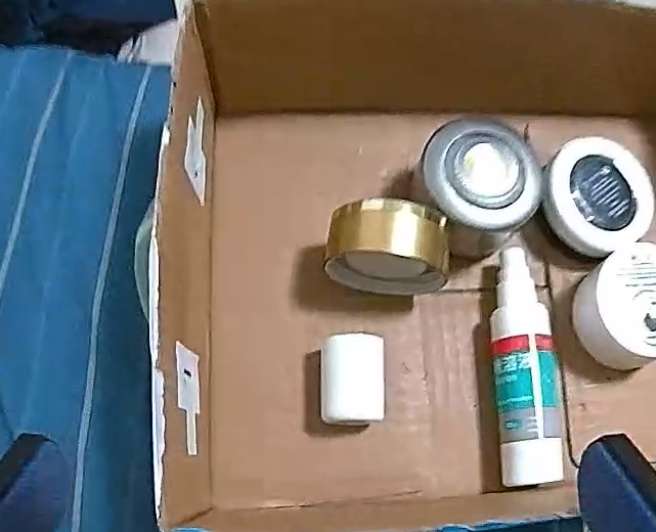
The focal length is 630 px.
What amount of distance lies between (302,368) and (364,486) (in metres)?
0.069

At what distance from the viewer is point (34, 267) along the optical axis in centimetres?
33.2

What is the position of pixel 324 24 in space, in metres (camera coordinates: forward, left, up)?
(0.298, 0.001, 0.121)

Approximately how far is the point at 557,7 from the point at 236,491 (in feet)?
0.971

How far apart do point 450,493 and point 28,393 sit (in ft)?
0.758

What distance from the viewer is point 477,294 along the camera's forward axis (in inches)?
13.38

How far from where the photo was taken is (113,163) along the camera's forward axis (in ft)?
1.170

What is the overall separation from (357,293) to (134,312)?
121 mm

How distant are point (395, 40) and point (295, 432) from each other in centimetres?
20.9

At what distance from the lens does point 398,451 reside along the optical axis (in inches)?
12.22

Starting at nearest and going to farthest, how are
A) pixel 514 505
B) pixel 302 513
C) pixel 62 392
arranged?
pixel 514 505, pixel 302 513, pixel 62 392

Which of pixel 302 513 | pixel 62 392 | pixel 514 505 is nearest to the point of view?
pixel 514 505

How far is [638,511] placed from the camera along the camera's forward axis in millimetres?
85

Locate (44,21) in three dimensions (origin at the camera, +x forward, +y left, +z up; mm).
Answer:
(662, 341, 293)

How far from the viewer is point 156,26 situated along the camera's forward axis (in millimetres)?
738

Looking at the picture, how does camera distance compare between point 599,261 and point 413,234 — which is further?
point 599,261

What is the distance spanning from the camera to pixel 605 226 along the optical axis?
1.069 ft

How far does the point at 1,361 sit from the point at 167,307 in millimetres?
145

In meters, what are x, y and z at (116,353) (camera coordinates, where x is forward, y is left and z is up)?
(0.322, 0.113, -0.047)

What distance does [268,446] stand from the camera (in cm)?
30.7

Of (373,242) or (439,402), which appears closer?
(373,242)

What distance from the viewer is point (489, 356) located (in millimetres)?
329
